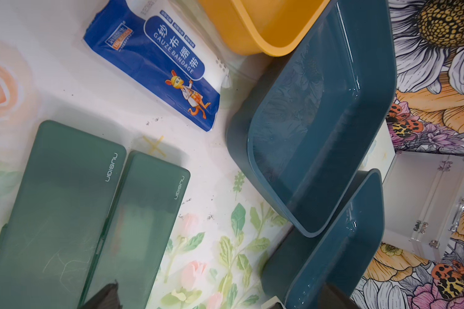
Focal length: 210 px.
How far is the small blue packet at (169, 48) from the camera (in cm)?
19.5
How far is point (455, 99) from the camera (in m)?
0.45
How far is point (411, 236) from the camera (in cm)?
55.4
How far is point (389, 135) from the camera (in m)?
0.61
